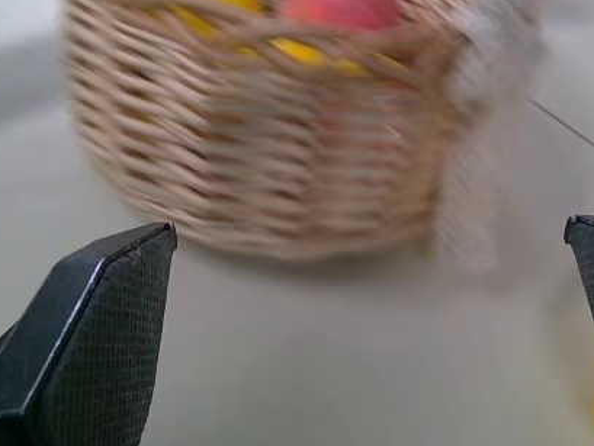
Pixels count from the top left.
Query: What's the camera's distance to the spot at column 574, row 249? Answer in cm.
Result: 9.8 cm
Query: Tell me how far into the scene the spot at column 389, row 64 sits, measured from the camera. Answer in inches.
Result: 6.5 in
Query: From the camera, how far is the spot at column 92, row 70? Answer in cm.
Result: 21.0 cm
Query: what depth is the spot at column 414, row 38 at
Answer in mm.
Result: 164 mm
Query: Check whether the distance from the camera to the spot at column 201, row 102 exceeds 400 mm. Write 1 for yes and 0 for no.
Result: 0
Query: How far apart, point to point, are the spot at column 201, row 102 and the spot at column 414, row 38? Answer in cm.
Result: 6.7 cm
